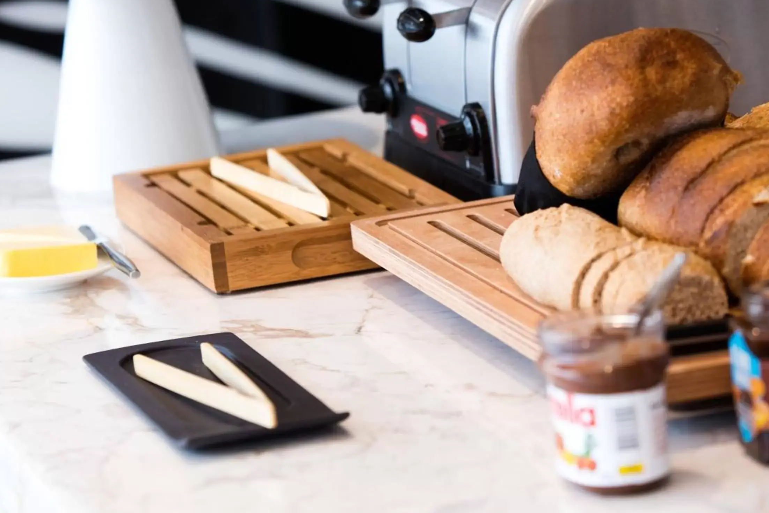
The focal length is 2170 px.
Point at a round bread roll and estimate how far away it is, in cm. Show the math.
Pixel: (626, 106)
Edges: (540, 161), (716, 52)
Size in the image = √((716 - 540)² + (161 - 52)²) = 207 px
Real size ≈ 12.5 cm
Depth = focal length × real size / size in the image = 2170 × 12.5 / 207 = 131.0 cm
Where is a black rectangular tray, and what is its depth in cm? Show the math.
Pixel: (196, 414)
Edges: (83, 358), (343, 419)
Size in the image = √((343 - 83)² + (419 - 358)²) = 267 px
Real size ≈ 15.7 cm
Depth = focal length × real size / size in the image = 2170 × 15.7 / 267 = 127.6 cm
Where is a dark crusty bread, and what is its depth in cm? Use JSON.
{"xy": [711, 178], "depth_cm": 124.6}
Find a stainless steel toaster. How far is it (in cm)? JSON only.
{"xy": [542, 19], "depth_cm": 154.4}
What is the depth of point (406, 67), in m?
1.720
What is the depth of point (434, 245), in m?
1.416
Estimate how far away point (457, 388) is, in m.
1.293
